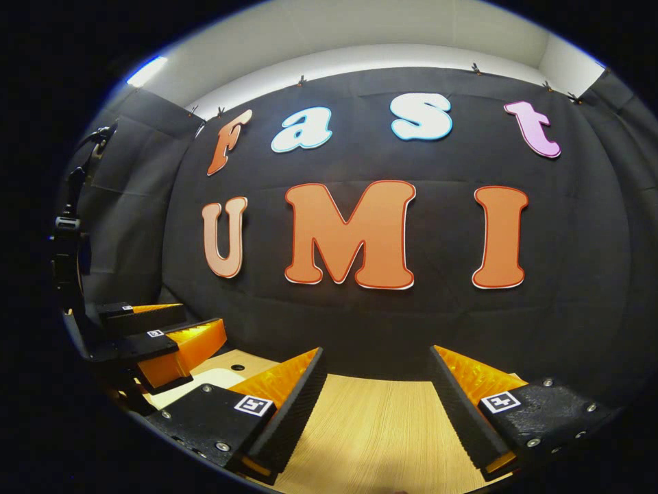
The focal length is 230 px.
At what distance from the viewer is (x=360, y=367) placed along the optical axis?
0.609 m

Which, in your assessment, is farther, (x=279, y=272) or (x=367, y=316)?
(x=279, y=272)

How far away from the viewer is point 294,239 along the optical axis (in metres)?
0.660

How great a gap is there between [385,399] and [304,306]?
0.410 metres

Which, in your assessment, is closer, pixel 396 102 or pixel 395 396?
pixel 395 396

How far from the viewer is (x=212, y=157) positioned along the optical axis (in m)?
0.856

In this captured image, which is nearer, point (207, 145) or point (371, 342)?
point (371, 342)

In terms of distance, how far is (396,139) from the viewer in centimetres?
56.9

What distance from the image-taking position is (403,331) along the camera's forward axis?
553mm

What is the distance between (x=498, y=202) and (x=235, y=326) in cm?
101.1

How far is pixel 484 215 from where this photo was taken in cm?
47.7

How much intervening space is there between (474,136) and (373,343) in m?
0.783

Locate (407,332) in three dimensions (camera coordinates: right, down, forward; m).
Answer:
(0.212, 0.275, 0.550)

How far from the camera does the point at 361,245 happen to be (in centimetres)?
58.7

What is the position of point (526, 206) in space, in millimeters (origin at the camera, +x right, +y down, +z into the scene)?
(552, -143, 431)

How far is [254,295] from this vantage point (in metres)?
0.716

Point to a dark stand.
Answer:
(68,233)

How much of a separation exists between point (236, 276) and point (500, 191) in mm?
904
